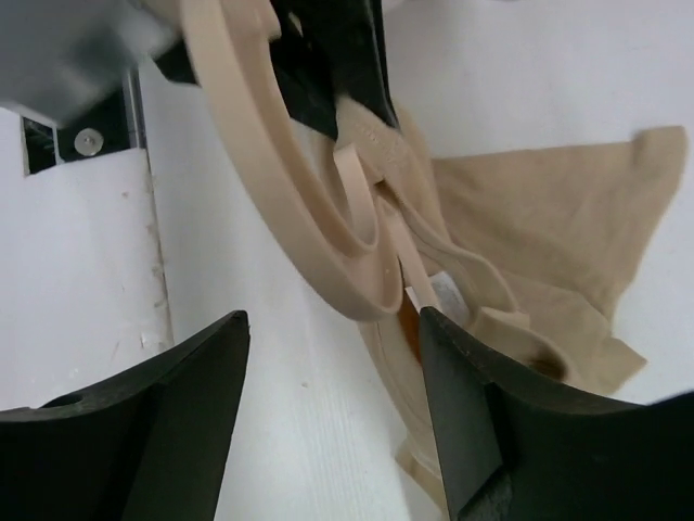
**Depth to point (x=77, y=160), please. Answer in inches. No need to be exact.**
It's 17 inches away.

**Point (x=567, y=225) — depth? Answer in inches. No need to be exact.**
Close to 16 inches.

**is point (x=278, y=494) behind point (x=460, y=494) depth-wise**
Yes

